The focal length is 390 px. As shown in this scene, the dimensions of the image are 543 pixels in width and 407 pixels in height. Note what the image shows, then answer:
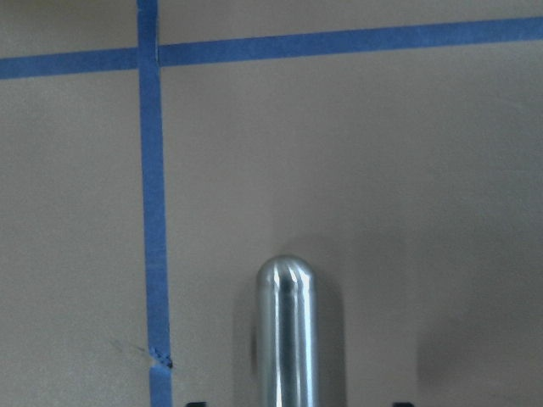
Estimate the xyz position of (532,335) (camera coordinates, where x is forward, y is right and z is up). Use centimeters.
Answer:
(16.4, 10.9, -5.4)

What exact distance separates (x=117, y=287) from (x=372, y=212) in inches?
4.67

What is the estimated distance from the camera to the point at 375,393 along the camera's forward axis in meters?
0.17

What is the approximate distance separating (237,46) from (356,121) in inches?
2.47

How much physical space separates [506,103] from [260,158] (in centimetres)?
10.7

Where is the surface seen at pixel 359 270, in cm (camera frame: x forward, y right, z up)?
(17.0, 3.8, -2.8)

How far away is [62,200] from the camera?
0.18 meters

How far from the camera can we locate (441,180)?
16.8 centimetres

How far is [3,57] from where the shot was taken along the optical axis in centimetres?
18.6

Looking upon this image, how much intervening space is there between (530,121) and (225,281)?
147 millimetres

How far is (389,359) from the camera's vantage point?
0.554 feet

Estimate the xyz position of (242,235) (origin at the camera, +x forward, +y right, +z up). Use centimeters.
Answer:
(17.4, -1.3, -1.3)

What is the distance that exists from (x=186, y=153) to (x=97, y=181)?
4.4 cm

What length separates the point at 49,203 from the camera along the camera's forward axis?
183 millimetres

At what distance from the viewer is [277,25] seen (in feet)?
0.57

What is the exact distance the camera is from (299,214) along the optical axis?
0.17 meters

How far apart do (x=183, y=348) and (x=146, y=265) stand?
0.133 feet

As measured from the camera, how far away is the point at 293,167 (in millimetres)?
173
